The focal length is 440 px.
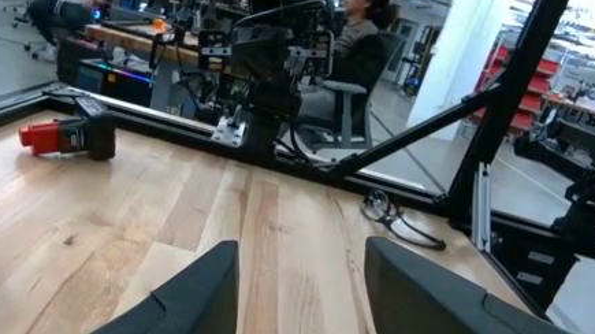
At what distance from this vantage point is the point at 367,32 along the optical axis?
2.559 meters

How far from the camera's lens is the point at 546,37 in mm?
699

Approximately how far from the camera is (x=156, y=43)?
6.853 ft

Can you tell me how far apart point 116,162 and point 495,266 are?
535 millimetres

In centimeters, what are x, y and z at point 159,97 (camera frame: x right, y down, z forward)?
(-72.5, -36.1, 227.1)

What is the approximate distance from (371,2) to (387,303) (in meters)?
2.677

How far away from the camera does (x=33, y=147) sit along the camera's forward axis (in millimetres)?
532

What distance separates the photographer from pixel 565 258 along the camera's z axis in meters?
0.810

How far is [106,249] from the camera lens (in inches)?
15.57

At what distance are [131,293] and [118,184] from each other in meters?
0.211

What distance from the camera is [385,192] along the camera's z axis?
756 mm

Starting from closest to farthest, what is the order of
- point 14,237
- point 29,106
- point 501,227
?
point 14,237 → point 29,106 → point 501,227

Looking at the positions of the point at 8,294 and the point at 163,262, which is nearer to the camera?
the point at 8,294

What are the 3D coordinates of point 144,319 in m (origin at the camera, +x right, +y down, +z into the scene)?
(-0.023, 0.023, 0.063)

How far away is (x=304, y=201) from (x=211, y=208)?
16.1 cm

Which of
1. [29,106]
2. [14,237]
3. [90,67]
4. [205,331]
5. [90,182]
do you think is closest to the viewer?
[205,331]

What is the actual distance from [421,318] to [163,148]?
2.151 feet

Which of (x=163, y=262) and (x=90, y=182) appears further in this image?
(x=90, y=182)

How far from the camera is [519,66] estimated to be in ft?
2.341

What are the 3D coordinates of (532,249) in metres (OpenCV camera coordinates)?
(0.408, 0.145, 0.806)

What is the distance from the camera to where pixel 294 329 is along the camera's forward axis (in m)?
0.375

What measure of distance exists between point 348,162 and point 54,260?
0.517m

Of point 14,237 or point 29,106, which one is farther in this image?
point 29,106
